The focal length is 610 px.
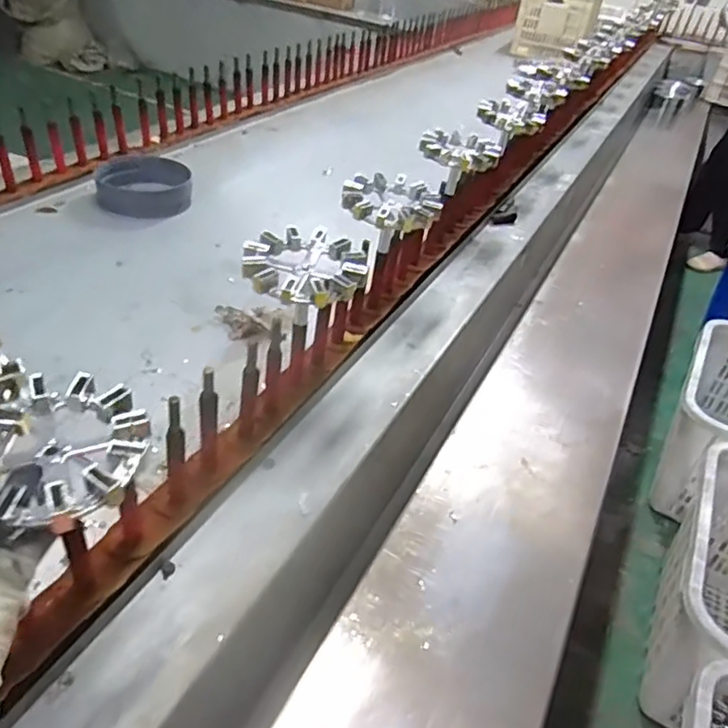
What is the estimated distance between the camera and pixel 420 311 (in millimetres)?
912

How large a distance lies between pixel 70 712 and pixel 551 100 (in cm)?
123.7

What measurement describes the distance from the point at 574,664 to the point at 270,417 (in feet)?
4.398

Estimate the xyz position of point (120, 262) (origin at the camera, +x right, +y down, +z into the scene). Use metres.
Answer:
(-0.368, -0.154, 0.929)

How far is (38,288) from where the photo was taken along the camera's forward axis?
0.862 m

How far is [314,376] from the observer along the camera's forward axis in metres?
0.755

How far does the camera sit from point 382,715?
643mm

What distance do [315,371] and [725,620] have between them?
131.6 centimetres

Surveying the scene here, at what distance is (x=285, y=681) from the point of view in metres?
0.661

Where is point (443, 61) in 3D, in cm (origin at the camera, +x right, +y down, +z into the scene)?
(27.7, -105.2, 213.4)

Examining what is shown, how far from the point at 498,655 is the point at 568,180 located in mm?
1038

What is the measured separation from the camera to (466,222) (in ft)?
3.632

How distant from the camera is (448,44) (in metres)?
2.179

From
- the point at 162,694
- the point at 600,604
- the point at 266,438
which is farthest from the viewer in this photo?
the point at 600,604

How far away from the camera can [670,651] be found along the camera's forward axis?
1219 millimetres

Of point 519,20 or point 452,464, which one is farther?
point 519,20

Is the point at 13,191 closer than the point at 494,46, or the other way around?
the point at 13,191

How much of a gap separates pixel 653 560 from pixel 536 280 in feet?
2.646

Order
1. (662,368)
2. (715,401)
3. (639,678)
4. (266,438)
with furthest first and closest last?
(662,368)
(715,401)
(639,678)
(266,438)

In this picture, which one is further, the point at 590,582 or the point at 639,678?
the point at 590,582

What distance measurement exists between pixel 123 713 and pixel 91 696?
29mm

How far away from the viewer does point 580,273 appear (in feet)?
4.571

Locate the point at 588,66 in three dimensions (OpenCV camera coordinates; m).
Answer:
(0.546, -0.723, 1.490)
